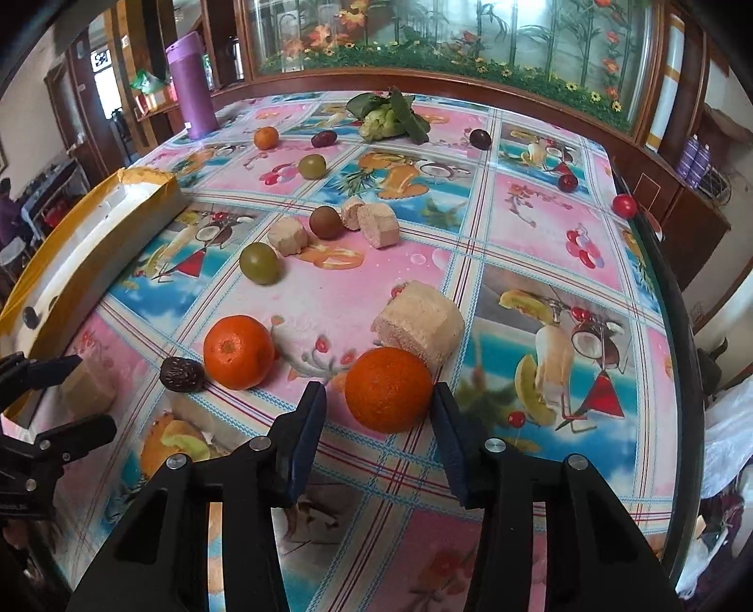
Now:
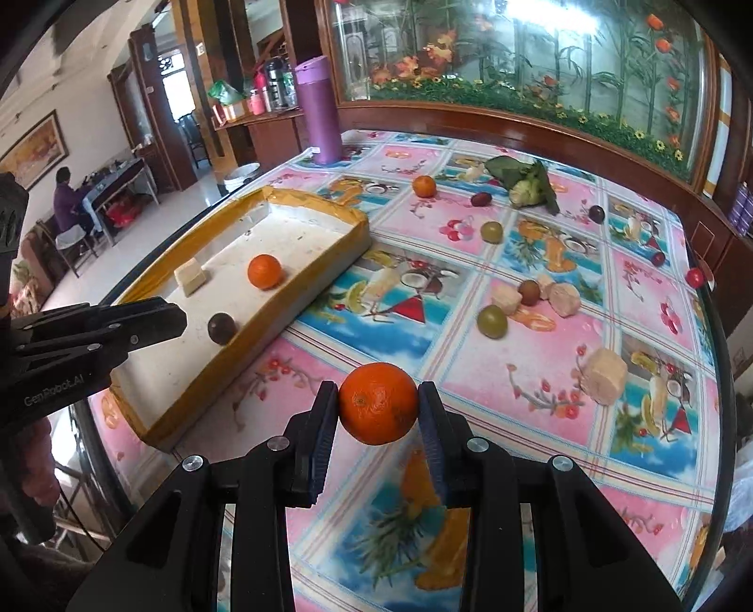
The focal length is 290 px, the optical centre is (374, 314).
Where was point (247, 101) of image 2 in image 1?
[168, 88]
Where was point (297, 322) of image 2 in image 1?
[107, 295]
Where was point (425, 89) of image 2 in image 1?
[337, 56]
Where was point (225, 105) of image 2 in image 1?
[146, 94]
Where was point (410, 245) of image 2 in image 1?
[222, 198]
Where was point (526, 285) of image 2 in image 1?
[316, 214]
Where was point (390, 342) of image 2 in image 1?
[163, 302]
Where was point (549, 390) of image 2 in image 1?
[327, 349]
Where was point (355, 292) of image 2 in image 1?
[155, 256]
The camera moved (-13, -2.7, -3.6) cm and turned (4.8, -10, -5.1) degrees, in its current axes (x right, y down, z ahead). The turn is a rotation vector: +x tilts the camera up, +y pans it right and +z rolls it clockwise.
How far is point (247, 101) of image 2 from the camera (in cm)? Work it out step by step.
Same point in image 1: (168, 88)
Lens distortion: too large to triangulate
Depth ≈ 139.7 cm
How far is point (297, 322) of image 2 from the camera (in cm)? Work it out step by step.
Same point in image 1: (107, 295)
Lens distortion: too large to triangulate
Depth ≈ 24.8 cm
